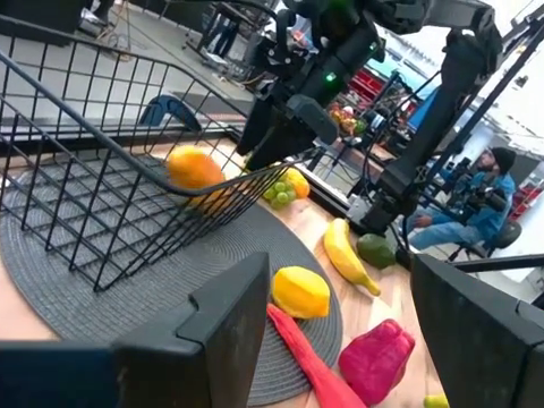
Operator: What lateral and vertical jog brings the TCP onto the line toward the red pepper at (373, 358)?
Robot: Go 4.8 centimetres to the right and 20.7 centimetres down.
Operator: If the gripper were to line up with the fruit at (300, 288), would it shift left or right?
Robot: Left for the fruit at (300, 288).
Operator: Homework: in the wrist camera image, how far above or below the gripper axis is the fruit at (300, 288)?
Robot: Go 16.3 centimetres down.
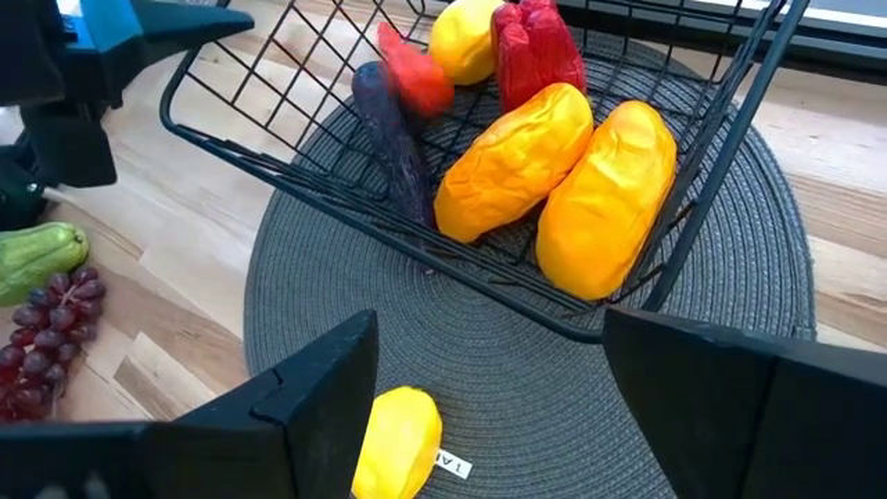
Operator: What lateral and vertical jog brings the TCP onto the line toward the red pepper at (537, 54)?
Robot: Go 3.8 centimetres to the right and 7.0 centimetres up.
